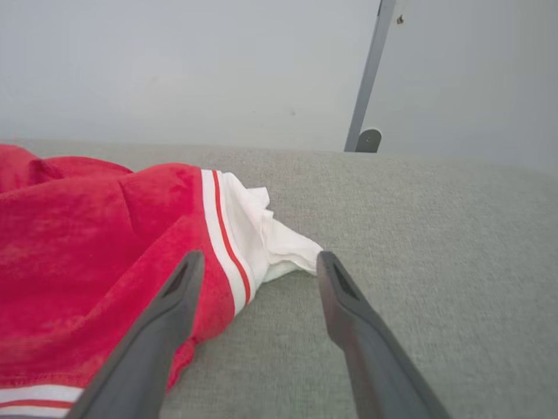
Report the depth value at the bunched sleeve located at [279, 244]. (Unit: cm) Reply in plain English.
It's about 19.2 cm away.
Report the depth value at point [325, 156]. (Unit: cm) Reply in plain English.
It's about 32.9 cm away.
Report the depth value at point [521, 215]. (Unit: cm) Reply in plain English.
It's about 28.2 cm away.
Report the depth value at point [329, 347]. (Unit: cm) Reply in plain English.
It's about 17.8 cm away.
Report the depth value at point [482, 234]. (Unit: cm) Reply in plain English.
It's about 25.5 cm away.
Report the depth value at point [331, 166]. (Unit: cm) Reply in plain English.
It's about 31.3 cm away.
Depth of point [153, 88] from the viewer in cm? Reply in plain English.
It's 45.1 cm away.
What's the distance from my viewpoint to point [357, 41] in cm? Reply in plain English.
Close to 41.1 cm.
